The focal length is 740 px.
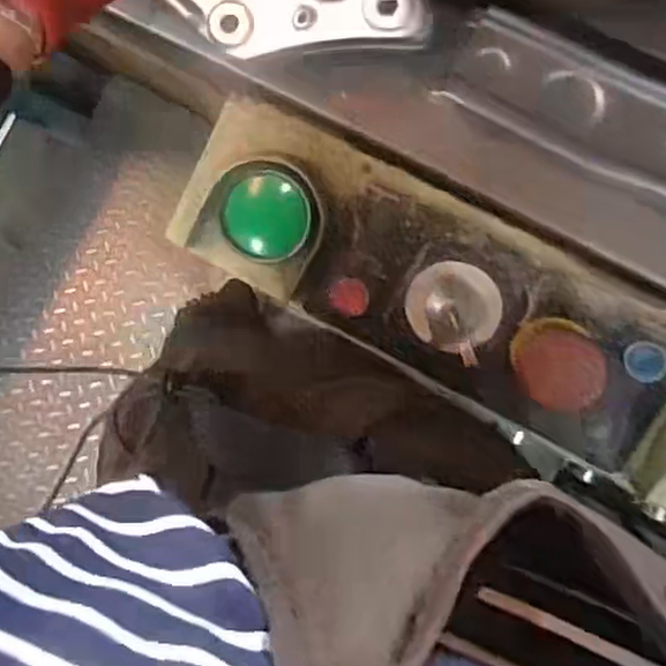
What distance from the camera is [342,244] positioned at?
1.924 ft

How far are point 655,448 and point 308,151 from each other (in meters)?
0.329

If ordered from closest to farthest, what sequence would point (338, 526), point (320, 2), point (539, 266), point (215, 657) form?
point (215, 657) → point (338, 526) → point (320, 2) → point (539, 266)

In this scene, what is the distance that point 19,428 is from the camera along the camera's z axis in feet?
1.746

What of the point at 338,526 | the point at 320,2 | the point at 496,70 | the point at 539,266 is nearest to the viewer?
the point at 338,526

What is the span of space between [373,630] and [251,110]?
418 millimetres

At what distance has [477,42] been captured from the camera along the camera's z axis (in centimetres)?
52.6

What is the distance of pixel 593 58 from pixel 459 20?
0.094m

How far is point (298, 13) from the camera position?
1.405 feet

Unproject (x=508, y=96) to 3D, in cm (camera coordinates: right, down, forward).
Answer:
(12.6, -17.2, 53.6)

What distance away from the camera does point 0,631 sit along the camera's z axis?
0.648ft

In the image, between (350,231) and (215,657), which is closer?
(215,657)

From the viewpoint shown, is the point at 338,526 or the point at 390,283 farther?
the point at 390,283

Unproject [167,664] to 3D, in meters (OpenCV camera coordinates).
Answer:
(-0.045, 0.082, 0.216)

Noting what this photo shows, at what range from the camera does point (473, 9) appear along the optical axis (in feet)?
1.702

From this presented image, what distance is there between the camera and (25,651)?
0.196m

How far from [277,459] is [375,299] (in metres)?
0.200

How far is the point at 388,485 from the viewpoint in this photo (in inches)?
12.35

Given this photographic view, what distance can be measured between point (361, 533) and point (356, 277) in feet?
1.076

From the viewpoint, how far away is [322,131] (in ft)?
1.854

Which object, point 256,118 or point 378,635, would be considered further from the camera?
point 256,118

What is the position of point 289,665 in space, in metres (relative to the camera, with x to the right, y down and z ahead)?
(-0.014, 0.083, 0.225)

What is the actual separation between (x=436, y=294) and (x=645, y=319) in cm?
14.4
